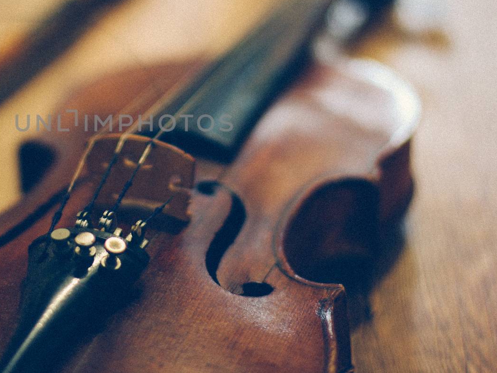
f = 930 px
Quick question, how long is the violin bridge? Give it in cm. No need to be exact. I make the violin bridge about 4 cm.
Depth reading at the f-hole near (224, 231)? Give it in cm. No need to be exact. About 35 cm from the camera.
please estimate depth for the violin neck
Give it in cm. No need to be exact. I'd estimate 44 cm.
